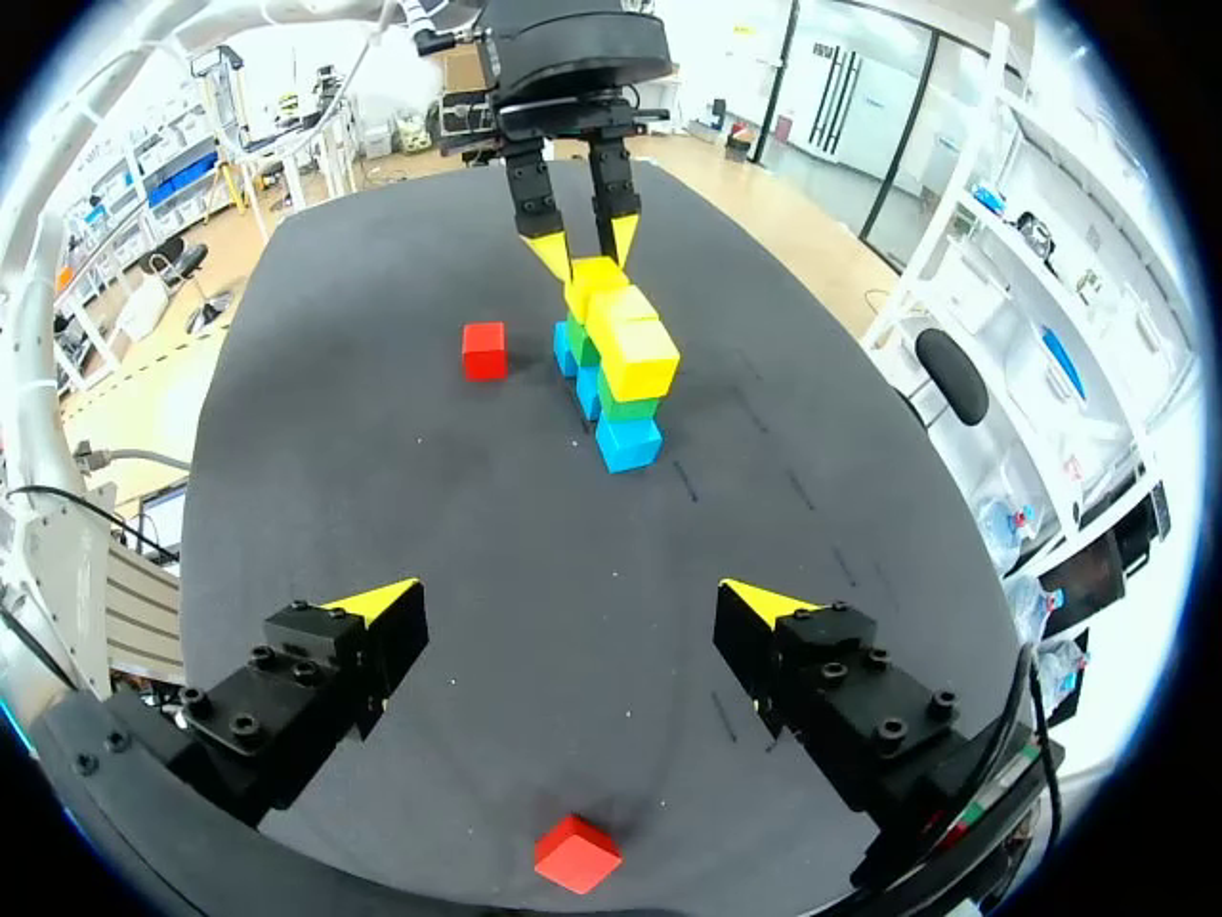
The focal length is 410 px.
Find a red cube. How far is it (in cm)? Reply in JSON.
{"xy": [485, 358], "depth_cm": 27.4}
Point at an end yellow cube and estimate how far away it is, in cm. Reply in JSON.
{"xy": [596, 276], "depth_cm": 22.8}
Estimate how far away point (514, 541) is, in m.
0.23
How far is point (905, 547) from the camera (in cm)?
24.1
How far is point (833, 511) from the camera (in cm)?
25.5
